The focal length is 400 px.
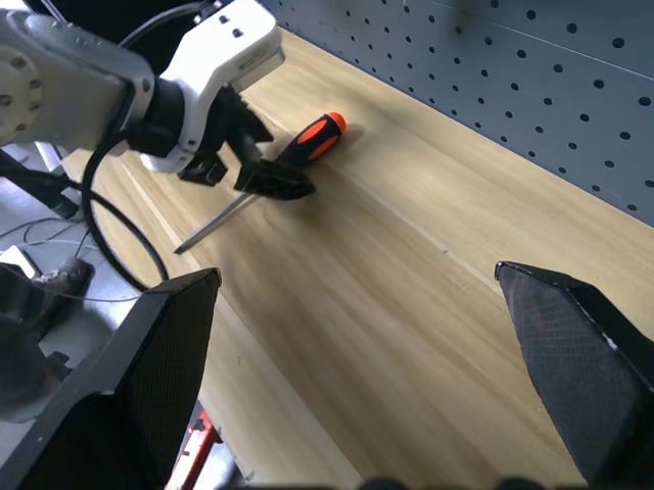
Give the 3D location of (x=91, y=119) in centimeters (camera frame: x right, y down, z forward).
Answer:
(-12.6, -6.9, 21.7)

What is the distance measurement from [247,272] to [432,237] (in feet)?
0.467

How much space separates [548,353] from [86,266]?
144.2 cm

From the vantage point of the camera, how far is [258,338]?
0.284m

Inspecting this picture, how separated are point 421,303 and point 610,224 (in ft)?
0.448

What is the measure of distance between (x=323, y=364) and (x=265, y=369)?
0.133ft

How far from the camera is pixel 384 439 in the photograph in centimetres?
23.5

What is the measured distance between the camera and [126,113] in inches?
8.80

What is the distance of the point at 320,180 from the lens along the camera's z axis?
345mm

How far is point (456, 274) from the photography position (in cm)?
27.3

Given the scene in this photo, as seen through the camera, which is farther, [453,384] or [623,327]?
[453,384]

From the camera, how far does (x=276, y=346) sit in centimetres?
27.8

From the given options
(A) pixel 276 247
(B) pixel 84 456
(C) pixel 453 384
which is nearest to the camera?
(B) pixel 84 456

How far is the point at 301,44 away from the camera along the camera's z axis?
0.457 metres

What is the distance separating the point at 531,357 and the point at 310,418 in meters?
0.189

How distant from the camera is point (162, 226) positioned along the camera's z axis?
358mm

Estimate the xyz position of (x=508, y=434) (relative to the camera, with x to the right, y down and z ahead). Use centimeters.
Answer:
(10.3, 10.5, 22.2)

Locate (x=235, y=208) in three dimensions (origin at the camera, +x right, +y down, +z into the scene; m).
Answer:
(-0.077, -0.033, 0.351)

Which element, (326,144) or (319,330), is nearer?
(319,330)

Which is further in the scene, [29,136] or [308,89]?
[308,89]

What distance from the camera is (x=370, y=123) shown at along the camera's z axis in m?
0.366

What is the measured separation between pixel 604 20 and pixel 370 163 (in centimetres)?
18.0

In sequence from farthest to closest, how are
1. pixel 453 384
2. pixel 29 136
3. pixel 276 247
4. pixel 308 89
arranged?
1. pixel 308 89
2. pixel 276 247
3. pixel 453 384
4. pixel 29 136
